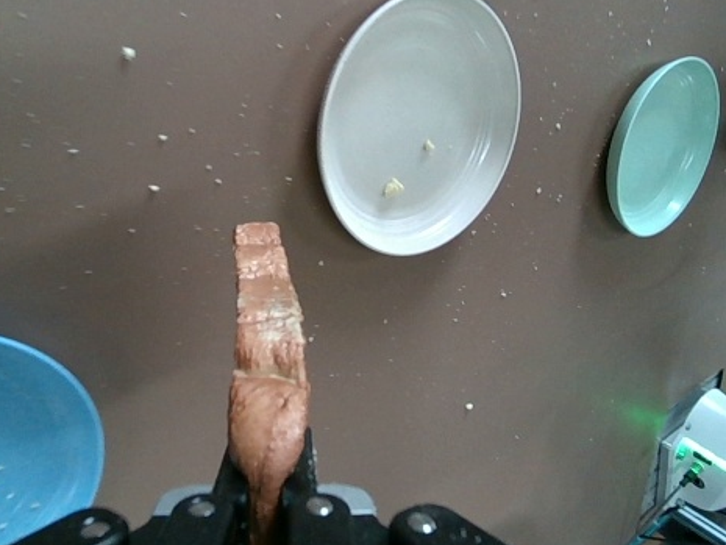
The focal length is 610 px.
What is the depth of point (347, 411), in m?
0.53
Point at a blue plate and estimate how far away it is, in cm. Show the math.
Position in the image: (667, 130)
Opposite edges: (630, 231), (694, 58)
Size in pixels = √((694 - 630)² + (231 - 58)²) = 184 px
True size ≈ 19.5 cm
Depth = focal length · true size / size in pixels = 610 · 19.5 / 184 = 64.6 cm
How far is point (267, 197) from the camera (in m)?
0.42
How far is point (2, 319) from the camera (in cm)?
34.0
